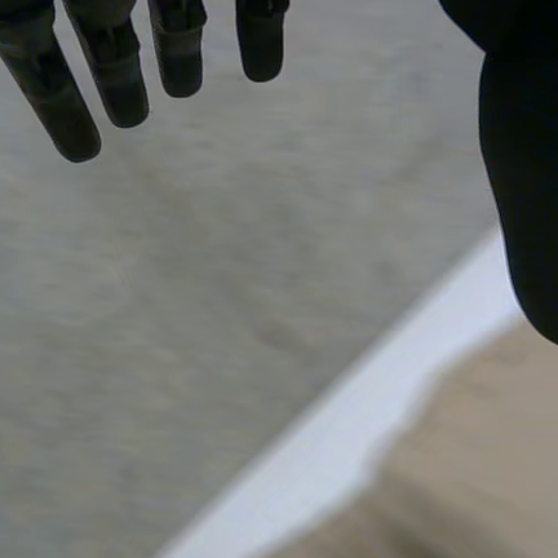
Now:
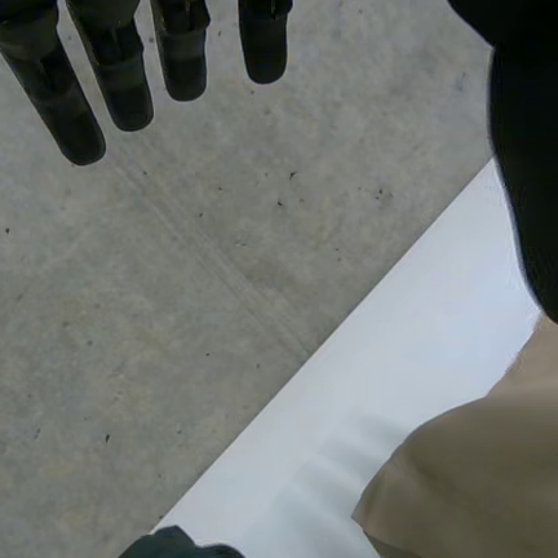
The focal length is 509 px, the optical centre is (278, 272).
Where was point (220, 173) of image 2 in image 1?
[243, 246]
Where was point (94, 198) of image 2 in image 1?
[134, 266]
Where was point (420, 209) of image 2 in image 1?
[419, 281]
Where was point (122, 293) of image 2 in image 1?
[152, 351]
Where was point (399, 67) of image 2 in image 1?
[406, 153]
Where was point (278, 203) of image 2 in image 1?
[292, 273]
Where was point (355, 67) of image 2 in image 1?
[366, 153]
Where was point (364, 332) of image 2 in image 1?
[364, 396]
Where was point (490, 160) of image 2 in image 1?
[484, 237]
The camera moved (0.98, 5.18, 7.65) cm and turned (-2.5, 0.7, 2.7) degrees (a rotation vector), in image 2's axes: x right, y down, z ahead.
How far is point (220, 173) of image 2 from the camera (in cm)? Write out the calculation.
Same point in image 1: (243, 246)
Lens distortion: small
With the camera's turn undone = (243, 246) rotated by (2.5, -0.7, -2.7) degrees = (235, 225)
Shift in y = 225 - 173 = 52 px
Pixels from centre = 225 - 272 = -47 px
Depth = (focal length * move down - pixels from centre * move ahead) / shift = (509 * 5.18 - (-47) * 7.65) / 52 = (2636.62 - (-359.55)) / 52 = 2996.17 / 52 = 57.6 cm
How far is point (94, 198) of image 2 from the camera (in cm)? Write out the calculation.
Same point in image 1: (134, 266)
Lens distortion: small
With the camera's turn undone = (134, 266) rotated by (2.5, -0.7, -2.7) degrees = (126, 251)
Shift in y = 251 - 198 = 53 px
Pixels from centre = 251 - 272 = -21 px
Depth = (focal length * move down - pixels from centre * move ahead) / shift = (509 * 5.18 - (-21) * 7.65) / 53 = (2636.62 - (-160.65)) / 53 = 2797.27 / 53 = 52.8 cm
